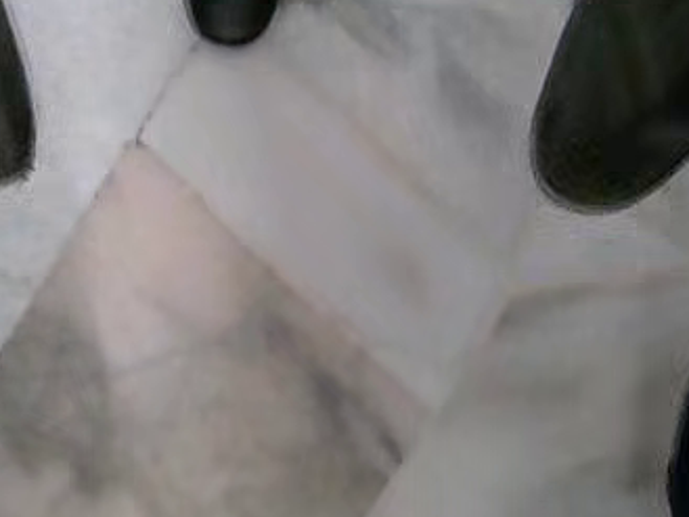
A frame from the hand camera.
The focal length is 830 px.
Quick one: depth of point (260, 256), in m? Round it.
Its depth is about 0.62 metres.

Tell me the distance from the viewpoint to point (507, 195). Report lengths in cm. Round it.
Roughly 64 centimetres from the viewpoint.

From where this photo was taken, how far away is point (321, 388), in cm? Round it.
It's roughly 63 centimetres from the lens.

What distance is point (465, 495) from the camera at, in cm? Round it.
It's about 66 centimetres away.

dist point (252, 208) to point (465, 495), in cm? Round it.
I get 28 centimetres.

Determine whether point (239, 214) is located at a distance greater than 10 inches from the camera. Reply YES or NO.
YES.

